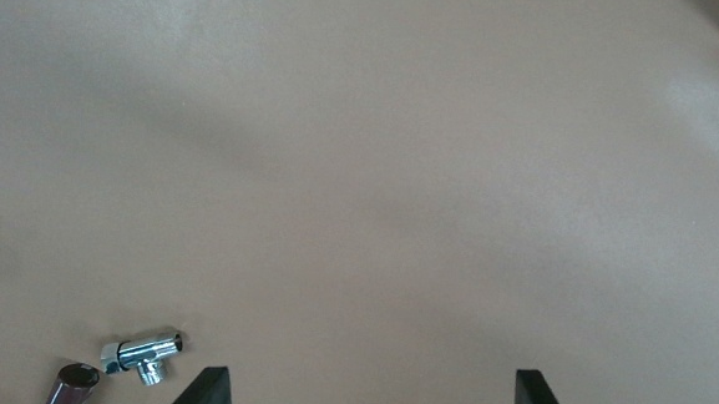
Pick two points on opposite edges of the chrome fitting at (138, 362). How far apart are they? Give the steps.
Real span ≈ 5.4 cm
Edge pixels: (104, 370), (173, 355)
Span in pixels = √((173 − 104)² + (370 − 355)²) = 71 px
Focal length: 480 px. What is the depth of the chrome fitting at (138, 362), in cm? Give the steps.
Depth = focal length × real span ÷ span in pixels = 480 × 5.4 ÷ 71 = 36.5 cm
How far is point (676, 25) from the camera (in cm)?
39.6
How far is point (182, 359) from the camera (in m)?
0.408
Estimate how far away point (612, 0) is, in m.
0.386
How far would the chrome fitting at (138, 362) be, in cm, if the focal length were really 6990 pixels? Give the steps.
Depth = focal length × real span ÷ span in pixels = 6990 × 5.4 ÷ 71 = 531.6 cm
